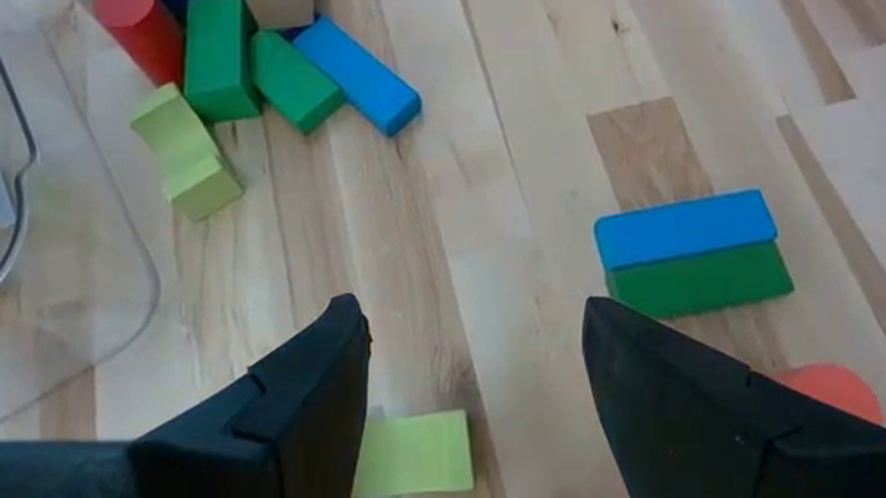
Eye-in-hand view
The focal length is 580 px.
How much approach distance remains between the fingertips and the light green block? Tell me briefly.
Roughly 3.8 inches ahead of the tips.
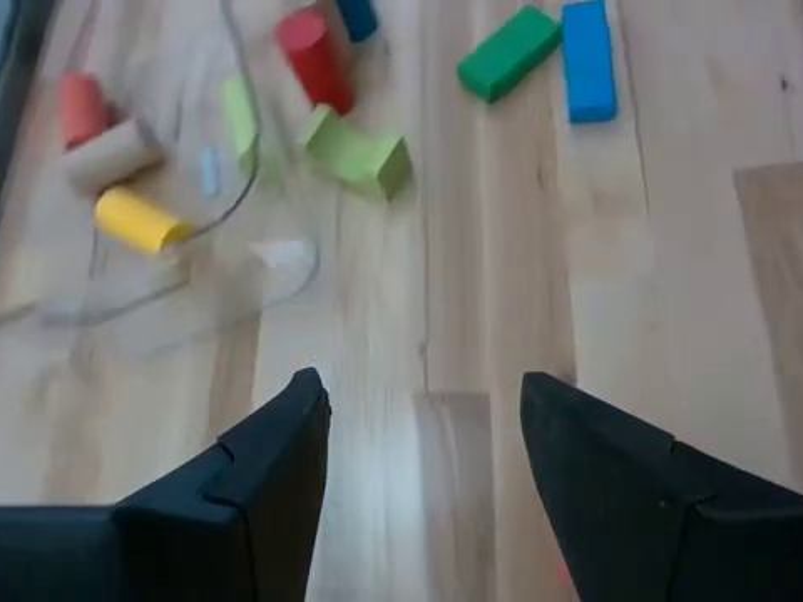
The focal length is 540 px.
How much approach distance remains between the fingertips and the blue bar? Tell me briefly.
Roughly 9.5 inches ahead of the tips.
